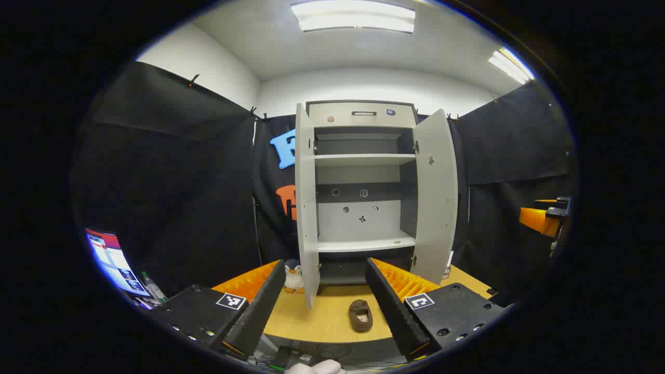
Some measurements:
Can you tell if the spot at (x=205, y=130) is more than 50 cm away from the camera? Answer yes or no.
Yes.
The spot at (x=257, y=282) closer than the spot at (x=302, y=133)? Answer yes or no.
Yes.
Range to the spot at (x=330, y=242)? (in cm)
73.5
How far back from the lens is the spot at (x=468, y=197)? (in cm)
101.9
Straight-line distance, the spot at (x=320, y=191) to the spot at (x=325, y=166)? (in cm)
15.7
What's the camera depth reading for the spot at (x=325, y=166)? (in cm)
89.8
